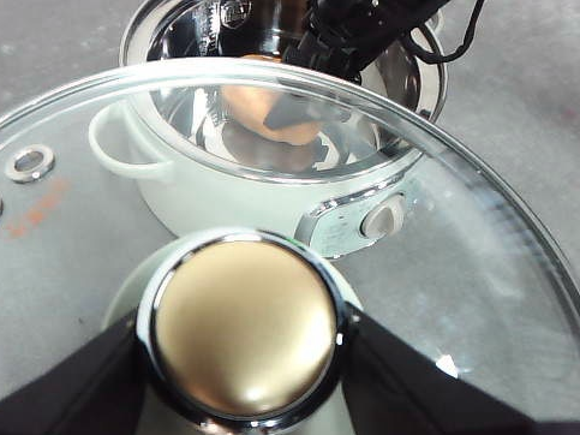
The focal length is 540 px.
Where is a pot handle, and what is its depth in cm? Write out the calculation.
Pixel: (155, 171)
Edges: (107, 168), (144, 137)
Apparent size = sqrt((144 - 107)^2 + (168 - 137)^2) = 48 px
Real size: about 3.3 cm
Distance = focal length * real size / apparent size = 540 * 3.3 / 48 = 37.1 cm
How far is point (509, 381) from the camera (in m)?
0.376
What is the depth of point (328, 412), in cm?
11.8
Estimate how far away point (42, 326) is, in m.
0.421
